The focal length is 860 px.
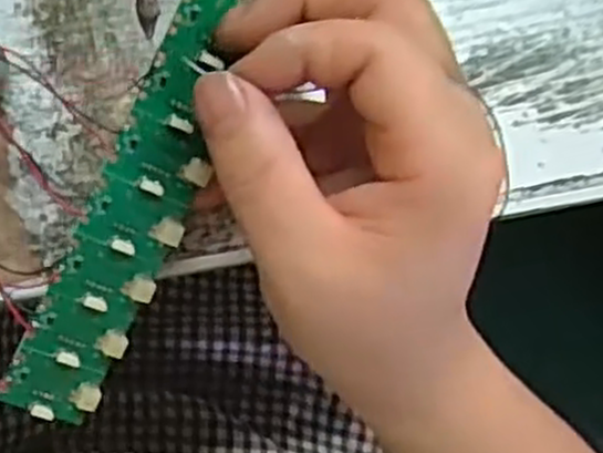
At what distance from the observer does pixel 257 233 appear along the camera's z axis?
231 millimetres

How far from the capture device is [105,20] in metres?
0.291

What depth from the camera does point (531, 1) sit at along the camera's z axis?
340 mm

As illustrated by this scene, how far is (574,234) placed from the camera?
1.391m

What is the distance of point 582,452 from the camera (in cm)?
31.9

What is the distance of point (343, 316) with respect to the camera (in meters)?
0.234

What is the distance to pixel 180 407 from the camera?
0.475m

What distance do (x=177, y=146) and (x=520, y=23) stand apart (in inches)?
5.84

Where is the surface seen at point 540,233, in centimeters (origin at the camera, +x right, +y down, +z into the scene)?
(34.5, 1.4, 143.6)

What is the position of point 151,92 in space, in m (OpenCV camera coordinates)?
(-0.043, -0.038, 0.242)

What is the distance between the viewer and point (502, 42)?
0.334m

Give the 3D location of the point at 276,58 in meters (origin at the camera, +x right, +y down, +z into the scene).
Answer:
(-0.008, -0.043, 0.229)

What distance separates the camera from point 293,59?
0.751 ft
